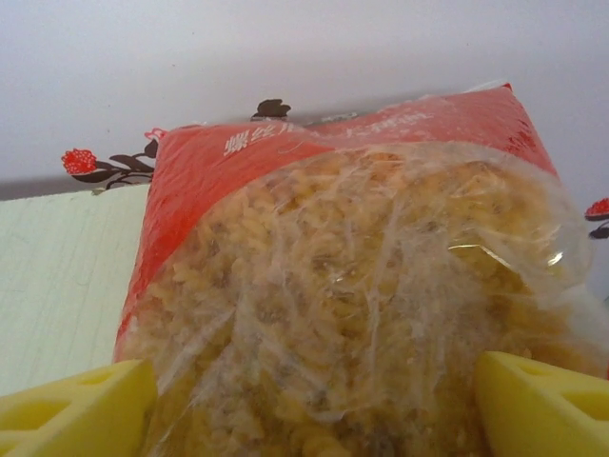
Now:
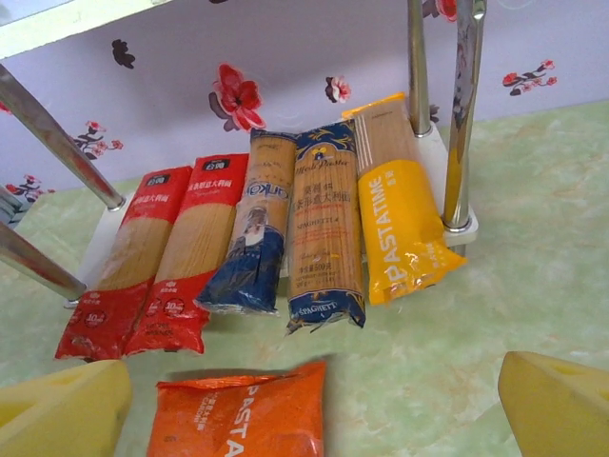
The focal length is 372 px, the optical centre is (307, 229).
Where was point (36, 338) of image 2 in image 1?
out of view
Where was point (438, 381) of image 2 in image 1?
out of view
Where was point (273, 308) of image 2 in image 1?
out of view
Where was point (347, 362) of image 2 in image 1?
out of view
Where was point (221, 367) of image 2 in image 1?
out of view
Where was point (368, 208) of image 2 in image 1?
out of view
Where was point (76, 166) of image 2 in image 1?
out of view
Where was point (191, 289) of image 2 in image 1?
out of view
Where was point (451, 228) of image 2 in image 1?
out of view
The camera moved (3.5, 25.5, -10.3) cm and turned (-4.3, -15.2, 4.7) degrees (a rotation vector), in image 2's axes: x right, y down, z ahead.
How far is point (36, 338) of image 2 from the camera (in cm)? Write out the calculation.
In image 1: out of view, so can't triangulate
Depth ≈ 52.7 cm
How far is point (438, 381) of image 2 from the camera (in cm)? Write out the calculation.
In image 1: out of view, so can't triangulate
Depth ≈ 35.1 cm
